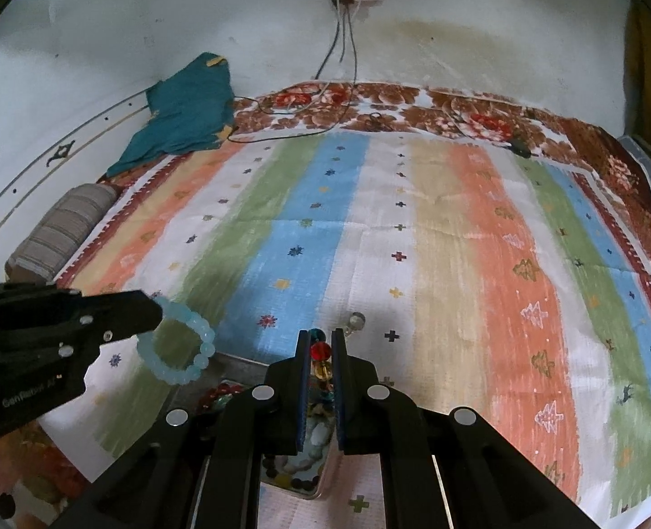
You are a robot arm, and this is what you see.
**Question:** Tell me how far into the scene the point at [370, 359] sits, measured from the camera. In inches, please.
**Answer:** approx. 10 inches

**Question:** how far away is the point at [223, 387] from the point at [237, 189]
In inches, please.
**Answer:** approx. 16 inches

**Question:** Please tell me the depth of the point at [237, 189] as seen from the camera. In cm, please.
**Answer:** approx. 53 centimetres

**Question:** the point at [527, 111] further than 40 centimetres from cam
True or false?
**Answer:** true

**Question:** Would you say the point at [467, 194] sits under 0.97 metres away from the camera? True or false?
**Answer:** true

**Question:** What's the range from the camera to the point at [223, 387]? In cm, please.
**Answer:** approx. 24 centimetres

